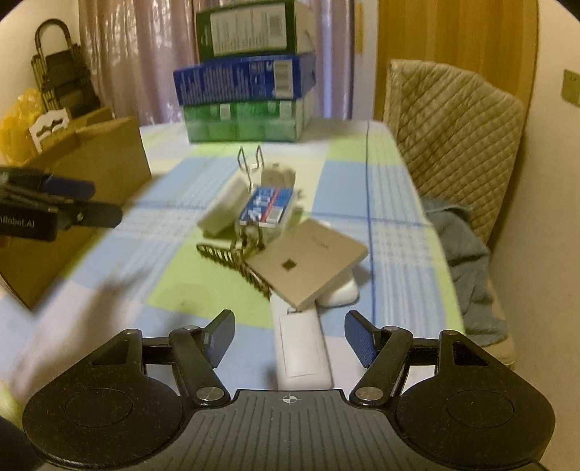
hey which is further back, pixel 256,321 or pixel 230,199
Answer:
pixel 230,199
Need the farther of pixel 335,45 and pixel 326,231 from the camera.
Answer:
pixel 335,45
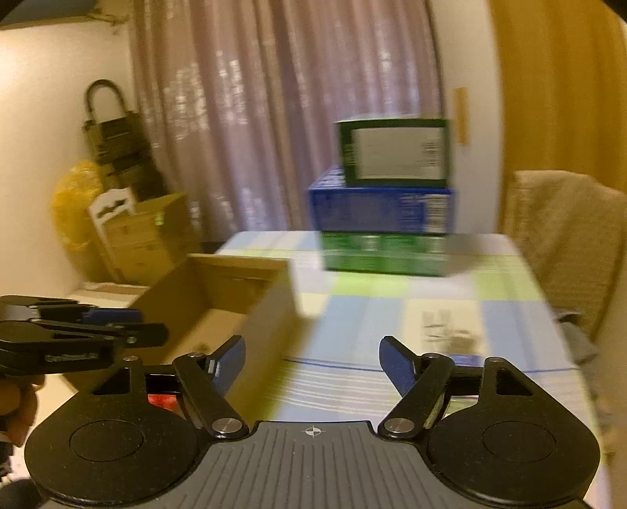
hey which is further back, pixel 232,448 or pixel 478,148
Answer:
pixel 478,148
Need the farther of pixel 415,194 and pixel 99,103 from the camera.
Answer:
pixel 99,103
